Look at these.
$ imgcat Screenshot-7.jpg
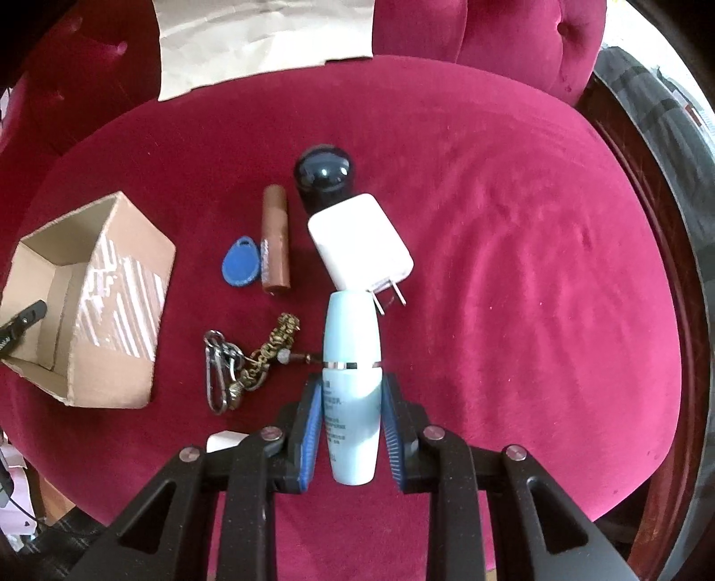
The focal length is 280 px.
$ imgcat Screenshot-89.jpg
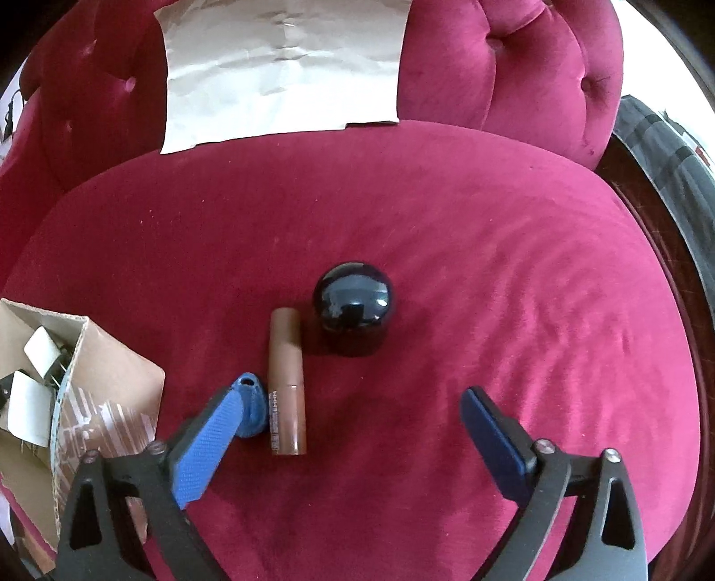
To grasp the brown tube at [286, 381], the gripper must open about 1.7 cm.
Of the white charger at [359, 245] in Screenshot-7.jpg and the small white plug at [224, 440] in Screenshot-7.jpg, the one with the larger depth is the white charger.
